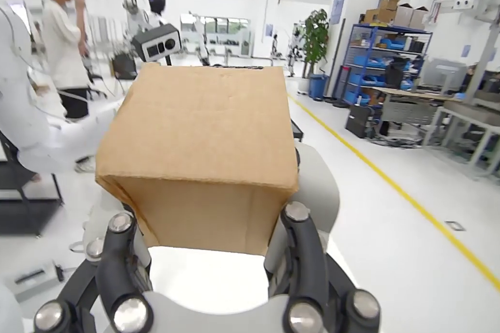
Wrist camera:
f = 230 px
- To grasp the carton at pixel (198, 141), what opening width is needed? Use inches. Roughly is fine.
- 3 inches
